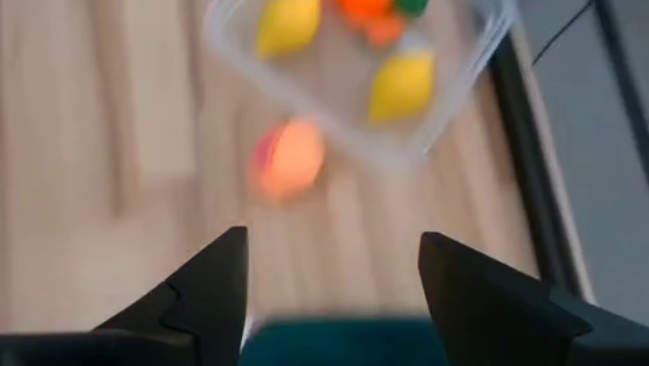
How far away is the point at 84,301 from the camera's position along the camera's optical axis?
0.945ft

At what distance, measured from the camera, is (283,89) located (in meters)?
0.343

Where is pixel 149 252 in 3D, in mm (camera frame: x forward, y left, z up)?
(302, 126, -50)

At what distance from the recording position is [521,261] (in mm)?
354

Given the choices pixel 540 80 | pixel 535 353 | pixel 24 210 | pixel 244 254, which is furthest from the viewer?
pixel 540 80

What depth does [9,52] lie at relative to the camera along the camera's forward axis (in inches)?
12.11

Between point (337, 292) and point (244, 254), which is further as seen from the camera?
point (337, 292)

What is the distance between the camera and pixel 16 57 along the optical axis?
30.8cm

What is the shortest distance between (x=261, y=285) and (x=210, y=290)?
9.86 inches

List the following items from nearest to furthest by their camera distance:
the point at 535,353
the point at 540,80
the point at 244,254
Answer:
1. the point at 535,353
2. the point at 244,254
3. the point at 540,80

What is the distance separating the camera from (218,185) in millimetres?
320

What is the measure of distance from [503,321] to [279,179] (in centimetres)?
22.7

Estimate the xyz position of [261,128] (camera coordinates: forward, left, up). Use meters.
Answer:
(0.334, 0.050, 0.043)

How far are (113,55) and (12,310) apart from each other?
19.9 cm

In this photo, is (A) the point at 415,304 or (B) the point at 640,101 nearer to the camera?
(A) the point at 415,304

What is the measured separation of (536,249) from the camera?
0.356 meters

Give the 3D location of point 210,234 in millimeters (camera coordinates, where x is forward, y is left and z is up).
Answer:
(313, 84, -38)

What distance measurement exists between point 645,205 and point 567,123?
35.5 centimetres

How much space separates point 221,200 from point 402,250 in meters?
0.143

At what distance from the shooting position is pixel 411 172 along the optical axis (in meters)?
0.351

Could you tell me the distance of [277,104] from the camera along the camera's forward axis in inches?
13.39

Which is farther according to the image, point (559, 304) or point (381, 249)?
point (381, 249)

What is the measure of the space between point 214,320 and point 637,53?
186.2 centimetres
